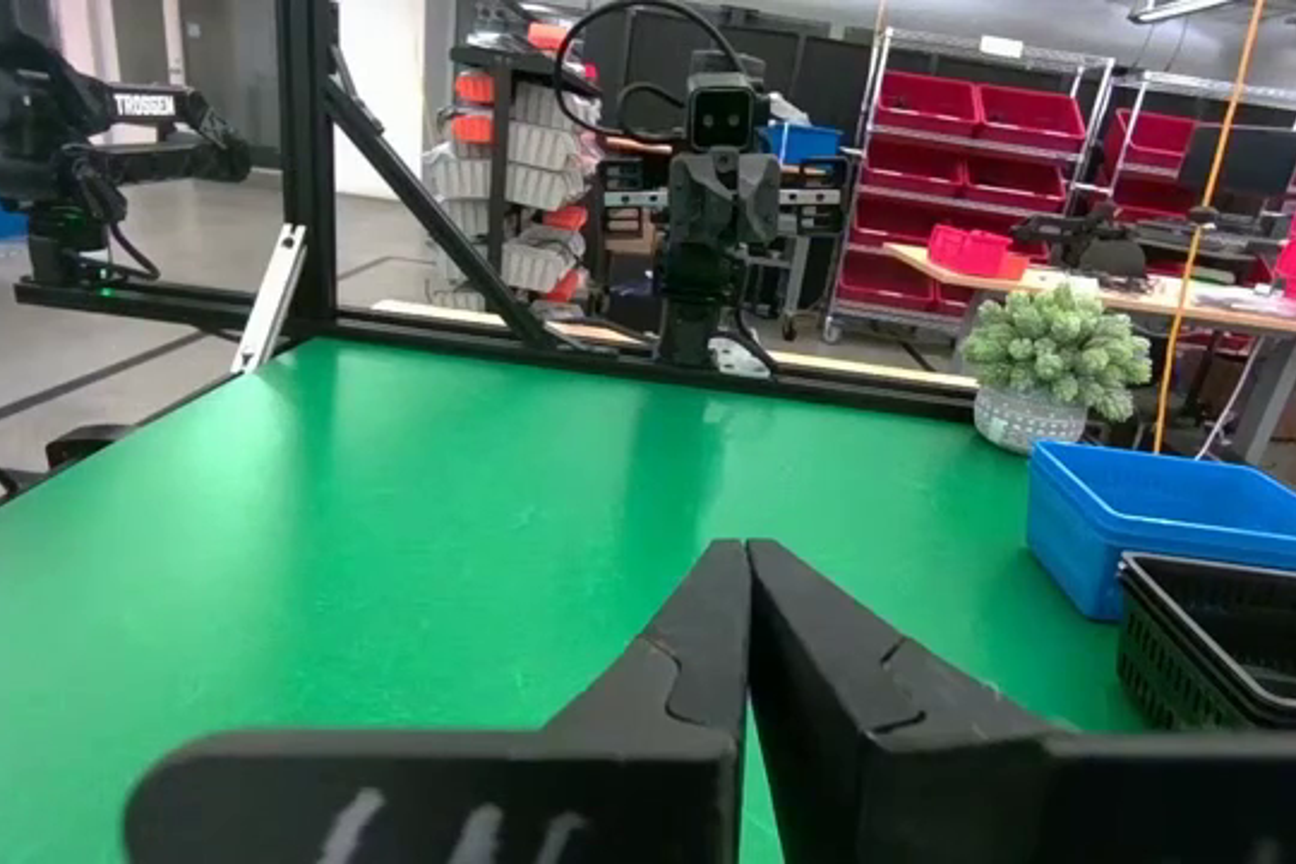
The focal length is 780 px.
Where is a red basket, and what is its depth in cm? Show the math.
Location: (927, 104)
Endpoints: (878, 95), (980, 112)
Apparent span = √((980 - 878)² + (112 - 95)²) = 103 px
Physical span ≈ 51.8 cm
Distance from the camera = focal length · physical span / apparent span = 780 · 51.8 / 103 = 392.3 cm
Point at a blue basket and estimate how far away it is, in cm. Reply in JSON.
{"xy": [1220, 505], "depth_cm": 50.1}
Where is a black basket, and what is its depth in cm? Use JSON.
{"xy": [1263, 649], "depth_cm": 38.2}
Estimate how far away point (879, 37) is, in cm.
385.1
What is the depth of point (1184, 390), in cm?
349.2
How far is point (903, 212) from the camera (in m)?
4.118
